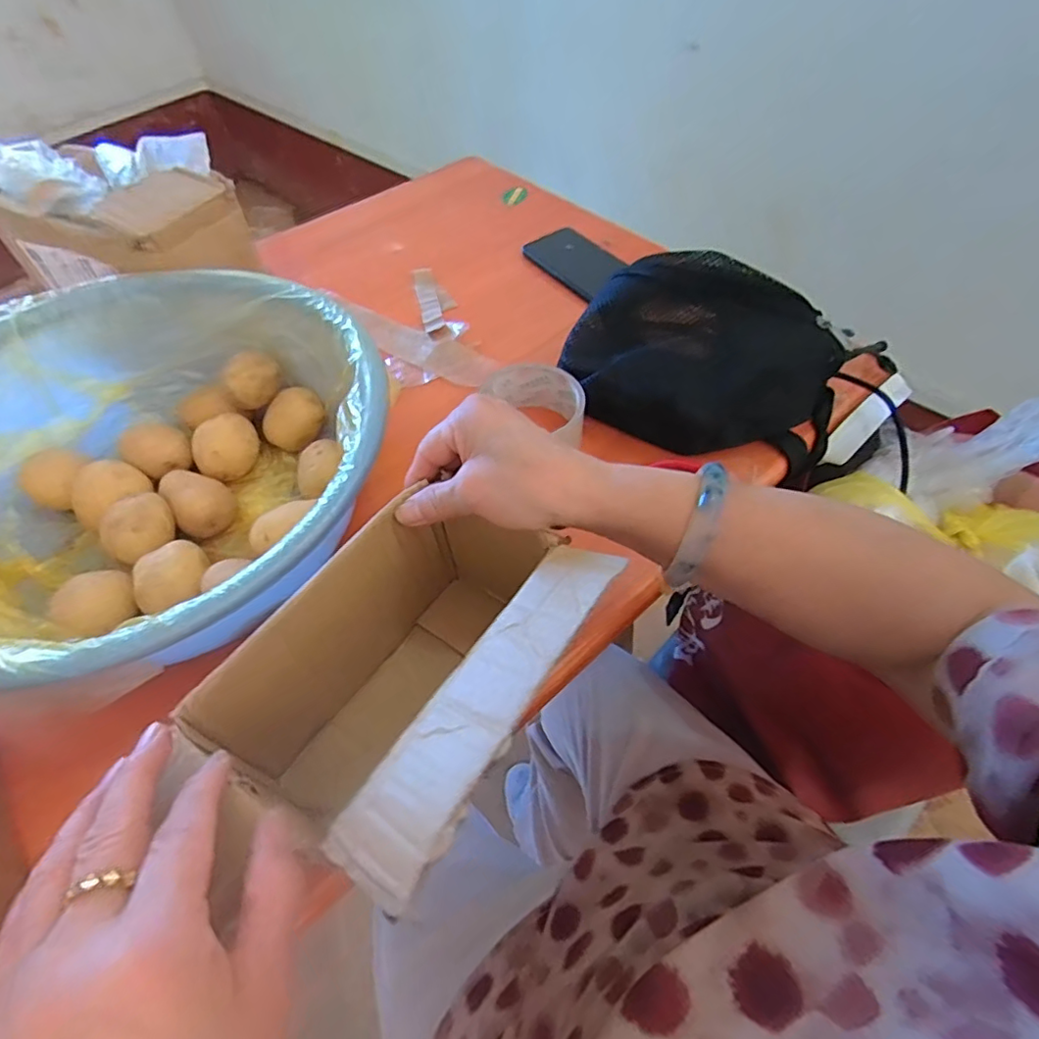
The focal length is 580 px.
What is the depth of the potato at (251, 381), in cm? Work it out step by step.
Endpoints: (220, 381), (282, 381)
Real size ~ 4.9 cm
Size in the image = 282 - 220 = 62 px
Distance = focal length * real size / size in the image = 580 * 4.9 / 62 = 45.8 cm
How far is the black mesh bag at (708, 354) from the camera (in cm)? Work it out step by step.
Endpoints: (580, 316), (874, 452)
Real size ~ 26.3 cm
Size in the image = sqrt((874 - 580)**2 + (452 - 316)**2) = 324 px
Distance = focal length * real size / size in the image = 580 * 26.3 / 324 = 47.1 cm
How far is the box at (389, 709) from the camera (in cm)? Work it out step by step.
Endpoints: (476, 518), (216, 928)
Real size ~ 26.1 cm
Size in the image = sqrt((476 - 216)**2 + (928 - 518)**2) = 485 px
Distance = focal length * real size / size in the image = 580 * 26.1 / 485 = 31.2 cm
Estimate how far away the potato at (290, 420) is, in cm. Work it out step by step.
Endpoints: (293, 386), (293, 453)
Real size ~ 5.6 cm
Size in the image = 453 - 386 = 67 px
Distance = focal length * real size / size in the image = 580 * 5.6 / 67 = 48.5 cm
